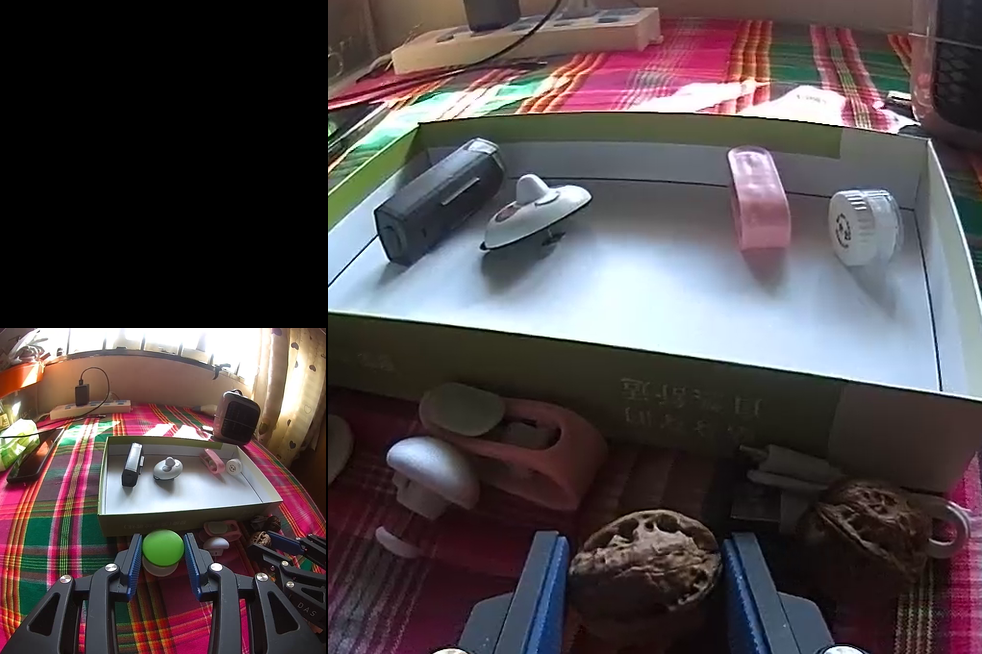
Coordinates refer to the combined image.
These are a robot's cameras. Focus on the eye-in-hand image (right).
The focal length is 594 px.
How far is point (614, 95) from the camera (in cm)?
34.4
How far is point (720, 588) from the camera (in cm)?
11.3
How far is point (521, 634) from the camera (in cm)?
8.6
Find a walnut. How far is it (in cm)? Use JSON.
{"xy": [643, 571], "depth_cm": 10.9}
